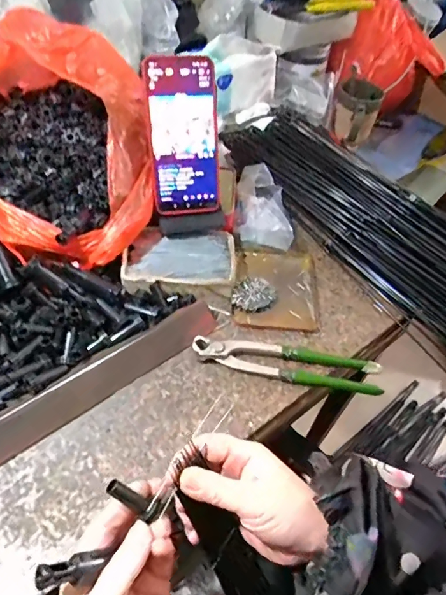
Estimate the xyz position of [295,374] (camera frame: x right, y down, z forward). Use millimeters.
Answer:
(74, 80, 440)

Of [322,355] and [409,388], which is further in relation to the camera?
[409,388]

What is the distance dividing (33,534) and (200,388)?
0.608 ft

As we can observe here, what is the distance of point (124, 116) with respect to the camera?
47.2 cm

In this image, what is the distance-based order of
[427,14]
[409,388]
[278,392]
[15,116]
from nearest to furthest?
[278,392] → [15,116] → [427,14] → [409,388]

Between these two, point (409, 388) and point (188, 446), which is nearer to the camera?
point (188, 446)

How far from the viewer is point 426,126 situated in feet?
3.33

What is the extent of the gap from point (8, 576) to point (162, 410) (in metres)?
0.17

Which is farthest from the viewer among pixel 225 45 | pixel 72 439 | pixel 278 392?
pixel 225 45

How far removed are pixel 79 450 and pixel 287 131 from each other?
1.681 ft

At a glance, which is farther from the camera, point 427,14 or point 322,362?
point 427,14

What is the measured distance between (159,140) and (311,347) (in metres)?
0.29

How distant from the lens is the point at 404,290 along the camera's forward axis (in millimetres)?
519

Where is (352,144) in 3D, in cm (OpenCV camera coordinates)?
(24.7, -29.3, 81.8)

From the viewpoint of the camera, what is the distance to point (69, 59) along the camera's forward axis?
457mm

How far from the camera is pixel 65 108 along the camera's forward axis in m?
0.53

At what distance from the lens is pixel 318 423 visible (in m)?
1.11

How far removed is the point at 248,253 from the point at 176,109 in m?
0.19

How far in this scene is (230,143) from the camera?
0.63 meters

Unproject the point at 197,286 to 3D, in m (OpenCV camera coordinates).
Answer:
(-0.029, -0.013, 0.483)

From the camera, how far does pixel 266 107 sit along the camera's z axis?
2.509ft

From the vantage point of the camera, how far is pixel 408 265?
0.52 meters

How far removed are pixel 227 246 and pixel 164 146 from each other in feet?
0.45
